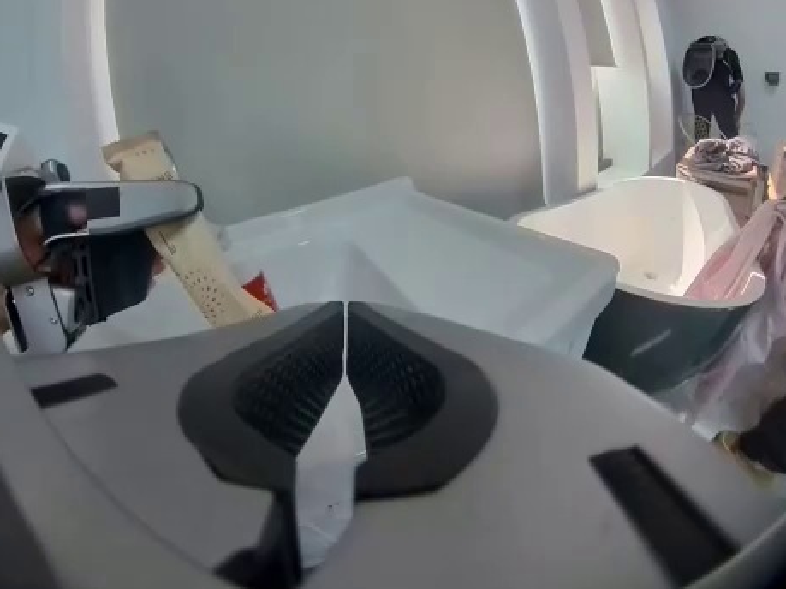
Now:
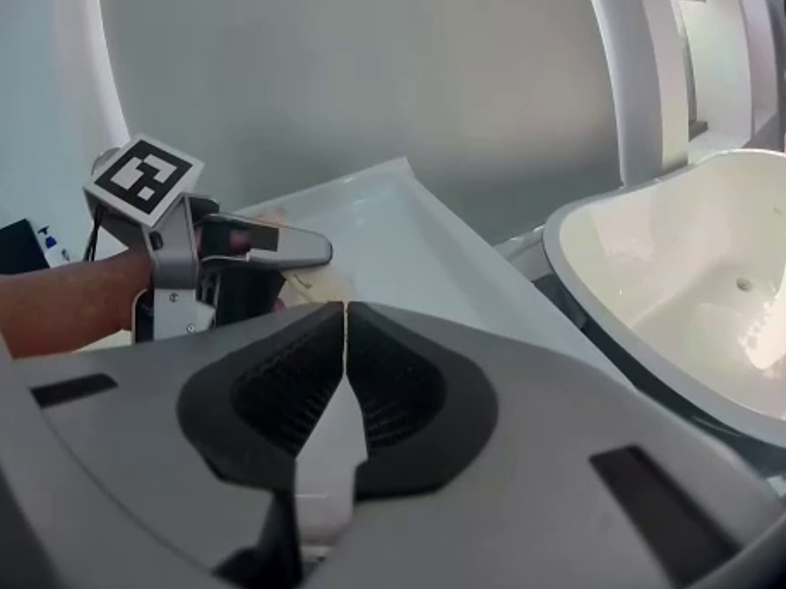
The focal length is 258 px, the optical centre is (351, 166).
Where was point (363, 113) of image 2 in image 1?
[364, 137]
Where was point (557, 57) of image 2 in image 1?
[502, 106]
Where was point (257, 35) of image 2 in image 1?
[279, 54]
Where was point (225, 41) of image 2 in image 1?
[245, 53]
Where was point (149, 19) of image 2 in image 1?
[162, 12]
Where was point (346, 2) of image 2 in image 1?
[359, 43]
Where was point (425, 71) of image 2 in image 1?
[412, 108]
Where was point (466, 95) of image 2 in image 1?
[440, 129]
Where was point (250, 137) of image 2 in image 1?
[260, 148]
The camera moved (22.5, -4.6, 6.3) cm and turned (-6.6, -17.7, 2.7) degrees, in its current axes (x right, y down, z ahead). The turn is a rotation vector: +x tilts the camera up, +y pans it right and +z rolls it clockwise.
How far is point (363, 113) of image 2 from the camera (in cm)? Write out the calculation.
Match in image 1: (364, 137)
Lens distortion: small
With the camera's turn undone = (364, 137) rotated by (6.6, 17.7, -2.7) degrees = (447, 101)
Shift in x = 447 − 363 = 84 px
Pixels from centre = 447 − 351 = 96 px
Depth = (focal length × move right − pixels from centre × move ahead) / shift = (258 × 22.5 − 96 × 6.3) / 84 = (5805 − 604.8) / 84 = 5200.2 / 84 = 61.9 cm
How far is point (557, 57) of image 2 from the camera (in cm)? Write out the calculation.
Match in image 1: (502, 106)
Lens distortion: too large to triangulate
Depth ≈ 59.1 cm
